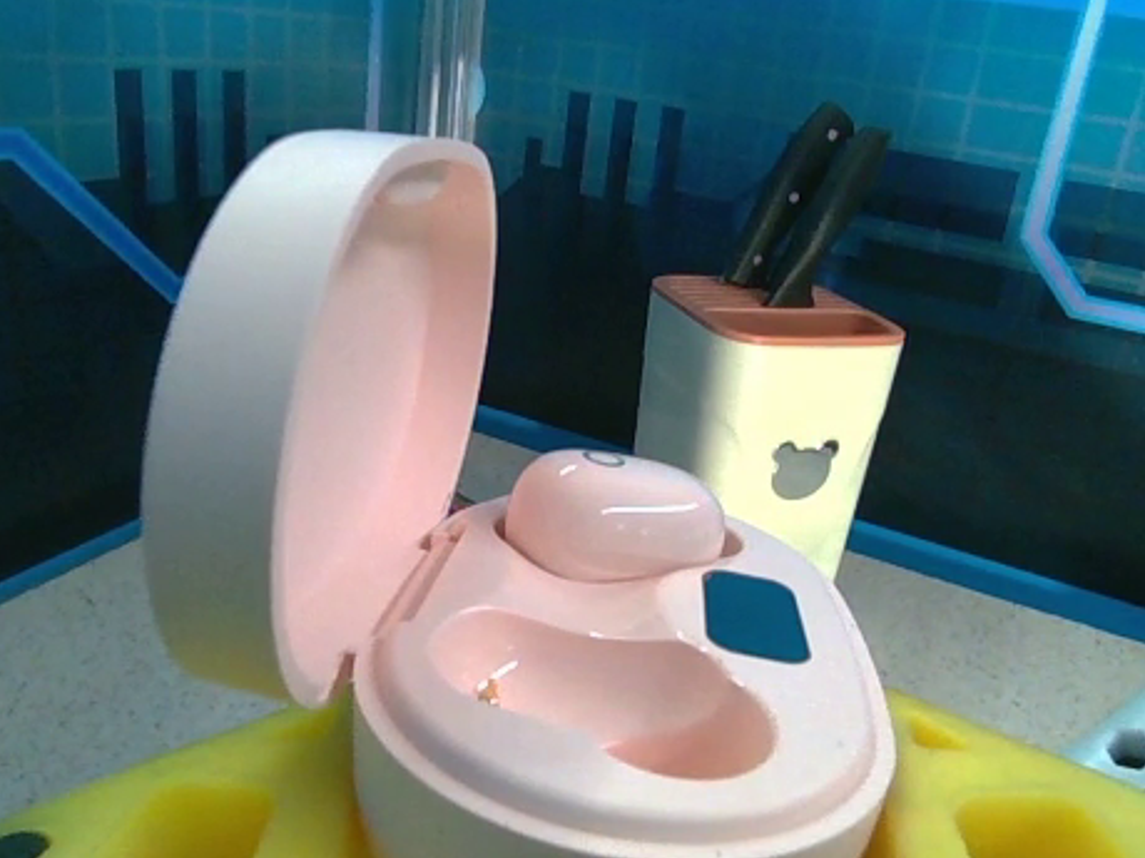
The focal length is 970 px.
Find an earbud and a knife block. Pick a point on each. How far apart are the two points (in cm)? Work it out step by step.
Earbud: at (593, 516), depth: about 8.4 cm
Knife block: at (765, 401), depth: about 55.7 cm
Difference in the image plane: about 9.2 cm
Depth difference = 55.7 - 8.4 = 47.3 cm
Total distance = sqrt(difference in the image plane^2 + depth difference^2) = sqrt(9.2^2 + 47.3^2) = 48.2 cm
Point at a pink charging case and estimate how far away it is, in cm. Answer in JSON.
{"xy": [621, 782], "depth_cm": 5.5}
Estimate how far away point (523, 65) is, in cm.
83.2
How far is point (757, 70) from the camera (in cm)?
75.0
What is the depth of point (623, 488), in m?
0.086
